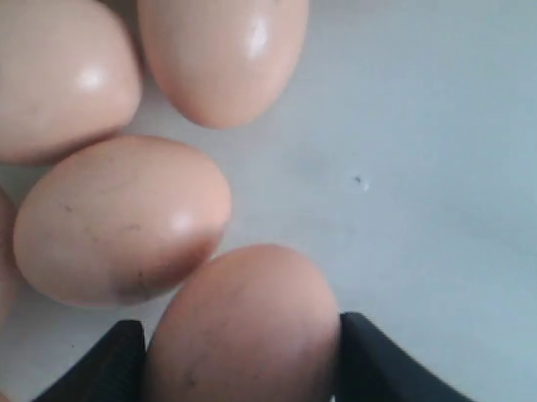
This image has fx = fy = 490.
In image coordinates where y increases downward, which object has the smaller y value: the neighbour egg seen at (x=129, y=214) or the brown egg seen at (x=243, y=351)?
the neighbour egg

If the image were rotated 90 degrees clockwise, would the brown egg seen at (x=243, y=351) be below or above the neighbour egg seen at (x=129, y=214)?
below

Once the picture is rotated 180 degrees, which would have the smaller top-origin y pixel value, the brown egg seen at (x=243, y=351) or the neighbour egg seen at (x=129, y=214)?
the brown egg

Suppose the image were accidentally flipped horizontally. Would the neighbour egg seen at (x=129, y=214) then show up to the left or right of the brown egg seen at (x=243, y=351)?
right

